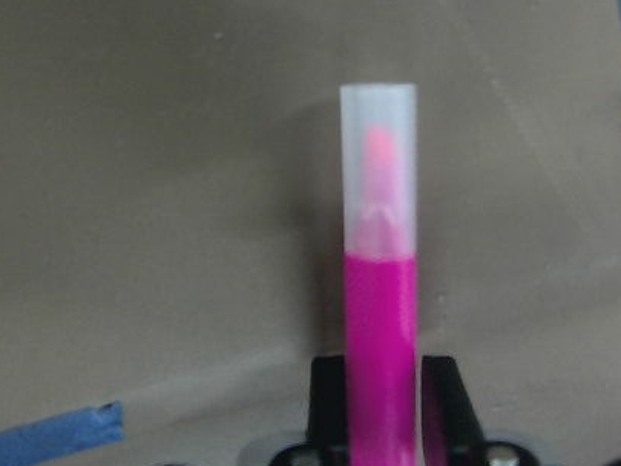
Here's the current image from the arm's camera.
How far do the arm's fingertips sit from the pen located at column 379, row 313, in mm?
Answer: Around 25 millimetres.
